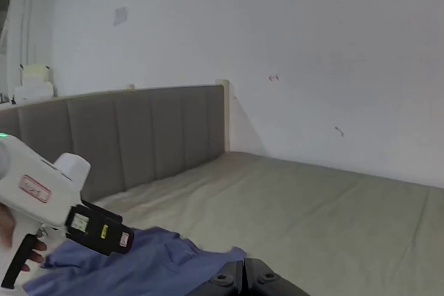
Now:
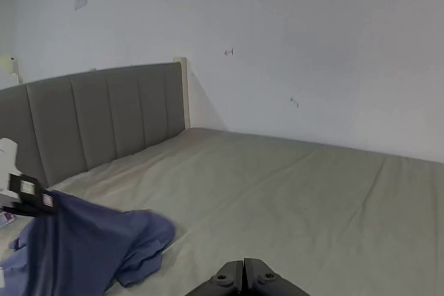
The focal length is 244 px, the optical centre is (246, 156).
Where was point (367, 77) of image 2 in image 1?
[412, 106]
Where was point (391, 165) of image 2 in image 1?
[434, 198]
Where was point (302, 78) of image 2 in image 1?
[346, 106]
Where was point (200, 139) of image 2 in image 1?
[243, 164]
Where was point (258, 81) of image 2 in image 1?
[301, 108]
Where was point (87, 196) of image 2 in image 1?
[128, 219]
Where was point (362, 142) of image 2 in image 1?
[405, 172]
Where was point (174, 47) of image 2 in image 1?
[215, 69]
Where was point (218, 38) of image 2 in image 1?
[261, 62]
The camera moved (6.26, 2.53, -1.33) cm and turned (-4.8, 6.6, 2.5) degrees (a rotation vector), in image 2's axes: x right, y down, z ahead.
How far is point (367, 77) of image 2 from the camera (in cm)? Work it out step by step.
In image 1: (412, 106)
Lens distortion: too large to triangulate
Depth ≈ 89.9 cm
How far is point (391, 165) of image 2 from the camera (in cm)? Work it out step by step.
In image 1: (434, 198)
Lens distortion: too large to triangulate
Depth ≈ 81.2 cm
